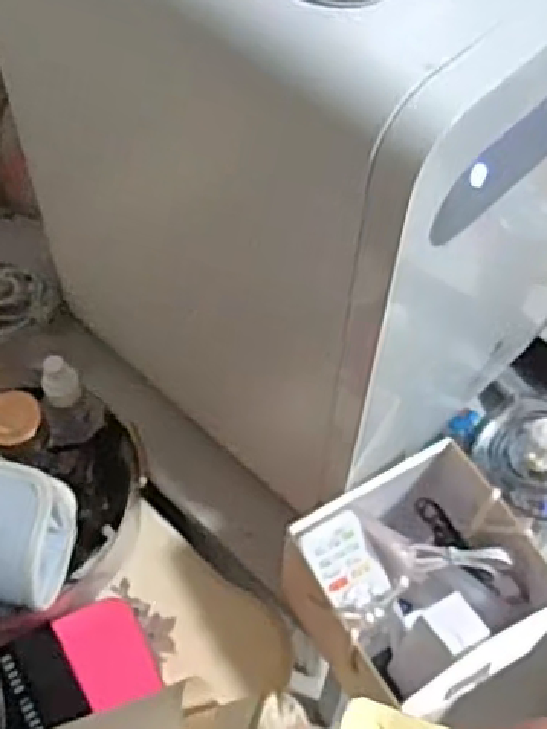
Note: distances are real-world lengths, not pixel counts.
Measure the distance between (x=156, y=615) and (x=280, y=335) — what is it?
9.08 inches

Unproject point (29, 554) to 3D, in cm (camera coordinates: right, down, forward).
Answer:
(-16.1, 12.5, 60.0)

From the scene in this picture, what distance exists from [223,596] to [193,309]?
22.4 cm

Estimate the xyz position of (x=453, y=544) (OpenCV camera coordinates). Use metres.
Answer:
(0.126, 0.128, 0.652)

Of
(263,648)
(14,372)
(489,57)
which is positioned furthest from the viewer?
(14,372)

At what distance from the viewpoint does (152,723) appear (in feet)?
0.992

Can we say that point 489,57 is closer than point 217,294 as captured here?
Yes

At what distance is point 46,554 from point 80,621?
2.60 inches

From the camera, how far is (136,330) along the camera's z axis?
75.1 centimetres

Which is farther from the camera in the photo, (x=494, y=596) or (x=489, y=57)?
(x=494, y=596)

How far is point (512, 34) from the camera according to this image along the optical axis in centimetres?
39.2

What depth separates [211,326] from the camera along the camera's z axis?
0.730 m

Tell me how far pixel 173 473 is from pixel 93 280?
0.167m

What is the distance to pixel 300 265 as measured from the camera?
0.682 metres

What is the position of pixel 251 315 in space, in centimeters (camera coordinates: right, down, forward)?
(-1.8, -3.7, 71.0)

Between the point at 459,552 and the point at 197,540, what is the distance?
206 mm

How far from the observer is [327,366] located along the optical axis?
688 millimetres

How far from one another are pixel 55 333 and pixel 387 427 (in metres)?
0.291

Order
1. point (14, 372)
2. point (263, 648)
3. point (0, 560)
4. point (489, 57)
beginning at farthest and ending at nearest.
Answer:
point (14, 372) > point (263, 648) > point (0, 560) > point (489, 57)

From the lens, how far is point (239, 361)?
0.725m

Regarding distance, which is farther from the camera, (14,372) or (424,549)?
(14,372)

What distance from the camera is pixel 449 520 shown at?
0.659 metres

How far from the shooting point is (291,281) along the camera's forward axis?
27.12 inches
